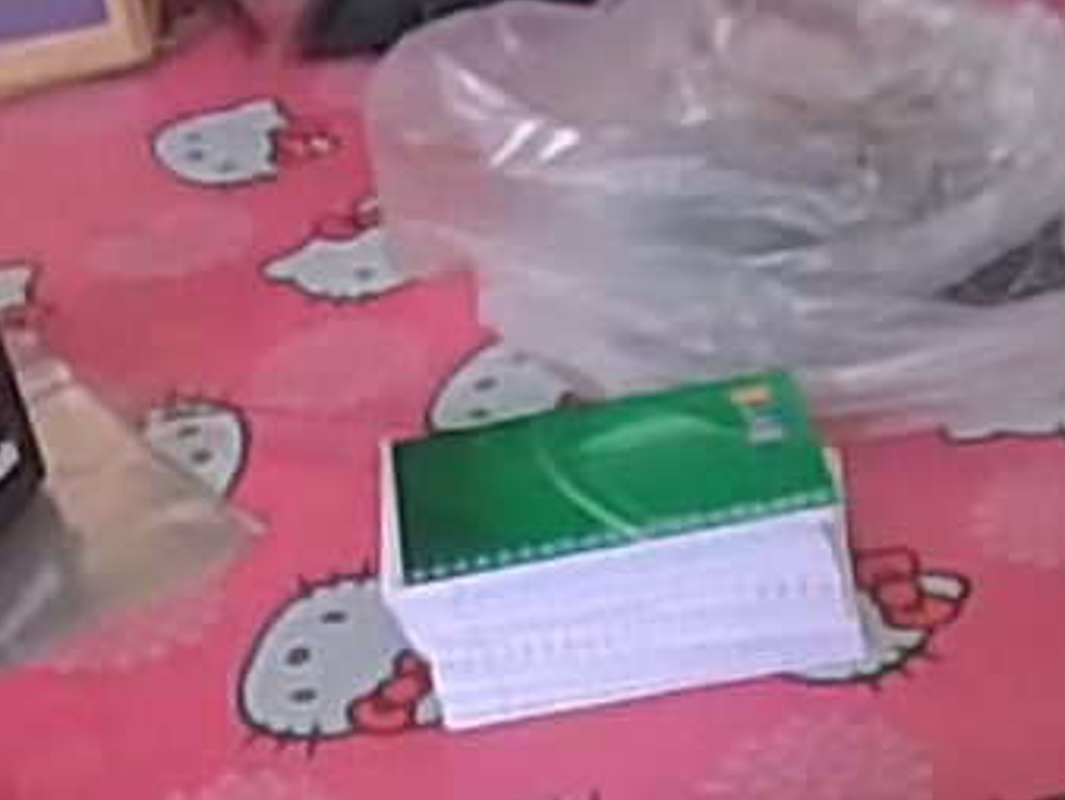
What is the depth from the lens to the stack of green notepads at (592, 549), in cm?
71.2
